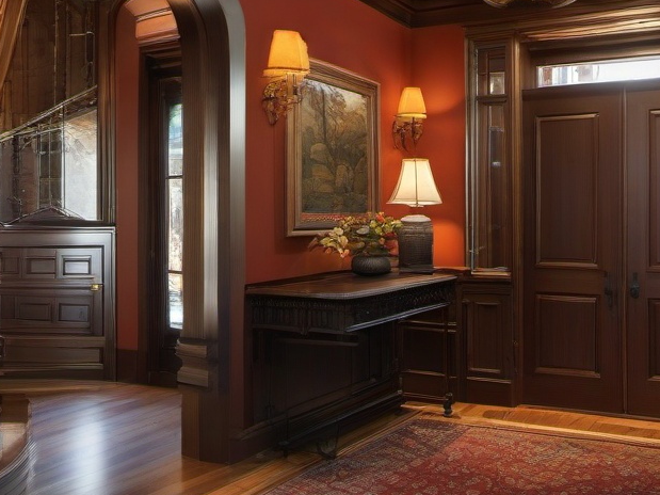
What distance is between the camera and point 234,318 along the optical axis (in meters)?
4.63

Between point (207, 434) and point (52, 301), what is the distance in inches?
128

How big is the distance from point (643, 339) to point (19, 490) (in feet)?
13.4

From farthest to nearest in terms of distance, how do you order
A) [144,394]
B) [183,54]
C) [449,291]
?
[144,394] → [449,291] → [183,54]

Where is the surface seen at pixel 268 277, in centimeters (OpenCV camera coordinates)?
(-36, 18, 490)

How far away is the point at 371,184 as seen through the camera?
593 centimetres

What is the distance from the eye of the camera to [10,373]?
7293mm

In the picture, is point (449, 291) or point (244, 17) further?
point (449, 291)

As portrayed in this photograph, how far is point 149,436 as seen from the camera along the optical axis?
5.24 m

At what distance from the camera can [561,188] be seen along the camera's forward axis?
5.98 metres

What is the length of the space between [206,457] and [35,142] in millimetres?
3960

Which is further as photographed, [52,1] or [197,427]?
[52,1]

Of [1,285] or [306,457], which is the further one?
[1,285]

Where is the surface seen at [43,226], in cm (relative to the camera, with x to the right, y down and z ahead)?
(-247, -17, 737)

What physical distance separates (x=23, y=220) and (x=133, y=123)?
4.38ft

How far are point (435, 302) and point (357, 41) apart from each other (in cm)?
191

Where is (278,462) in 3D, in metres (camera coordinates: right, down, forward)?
(-0.28, 1.20, 4.62)

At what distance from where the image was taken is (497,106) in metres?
6.08

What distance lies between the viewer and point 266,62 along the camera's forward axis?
4860mm

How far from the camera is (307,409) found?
5.15 meters

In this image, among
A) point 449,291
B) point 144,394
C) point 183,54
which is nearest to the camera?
point 183,54

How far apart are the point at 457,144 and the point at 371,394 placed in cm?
200

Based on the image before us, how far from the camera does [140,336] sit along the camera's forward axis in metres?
7.02
